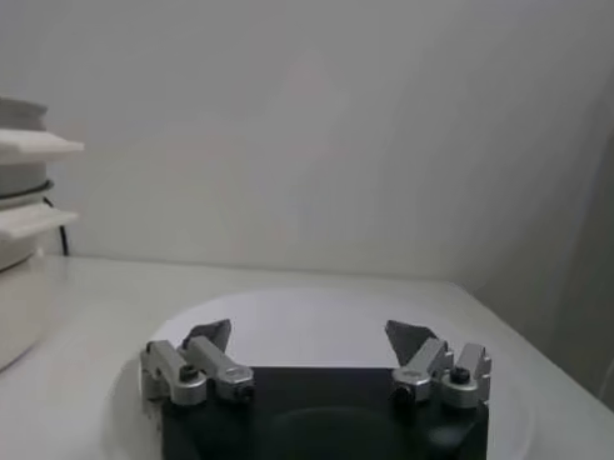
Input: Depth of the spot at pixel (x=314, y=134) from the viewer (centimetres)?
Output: Approximately 61.6cm.
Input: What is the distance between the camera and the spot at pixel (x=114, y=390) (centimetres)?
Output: Approximately 32.3cm.
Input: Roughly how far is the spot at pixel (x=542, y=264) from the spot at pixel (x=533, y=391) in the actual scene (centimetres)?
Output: Approximately 36.6cm.
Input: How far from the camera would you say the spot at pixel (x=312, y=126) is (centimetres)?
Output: Approximately 61.3cm.
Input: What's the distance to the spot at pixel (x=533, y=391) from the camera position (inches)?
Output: Approximately 14.9in.
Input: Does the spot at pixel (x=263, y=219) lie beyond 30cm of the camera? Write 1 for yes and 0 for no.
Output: 1
